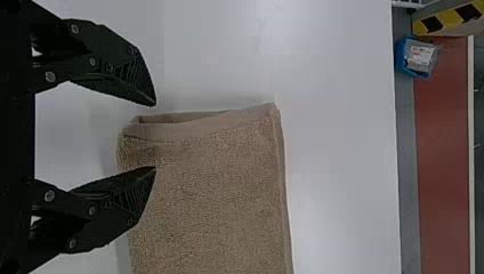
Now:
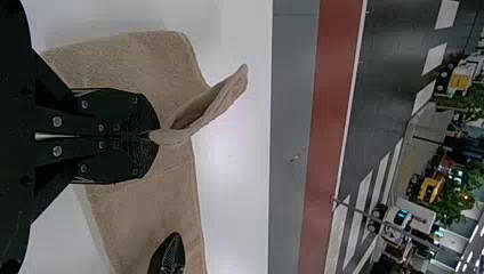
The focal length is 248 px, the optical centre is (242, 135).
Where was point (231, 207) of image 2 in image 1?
out of view
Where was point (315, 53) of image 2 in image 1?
[415, 143]
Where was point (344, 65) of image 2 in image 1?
[454, 152]
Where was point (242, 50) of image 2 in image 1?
[364, 240]
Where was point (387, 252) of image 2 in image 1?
out of view
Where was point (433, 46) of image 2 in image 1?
out of view
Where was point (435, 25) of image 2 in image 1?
out of view
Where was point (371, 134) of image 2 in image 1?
out of view
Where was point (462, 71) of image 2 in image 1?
out of view
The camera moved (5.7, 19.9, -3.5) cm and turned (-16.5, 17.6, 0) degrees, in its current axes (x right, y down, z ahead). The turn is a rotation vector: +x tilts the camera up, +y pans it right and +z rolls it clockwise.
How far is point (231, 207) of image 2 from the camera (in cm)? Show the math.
Same point in image 1: out of view, so can't triangulate
Depth ≈ 57.2 cm
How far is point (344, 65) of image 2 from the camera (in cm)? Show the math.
Same point in image 1: (454, 152)
Lens distortion: small
With the camera's turn undone = (454, 152) rotated by (16.5, -17.6, 0) degrees = (349, 83)
Disparity in y = 83 - 65 = 18 px
Pixels from centre = 83 - 135 = -52 px
Depth = (focal length · move down - pixels from centre · move ahead) / disparity = (248 · 19.9 - (-52) · (-3.5)) / 18 = (4935.2 - 182) / 18 = 4753.2 / 18 = 264.1 cm
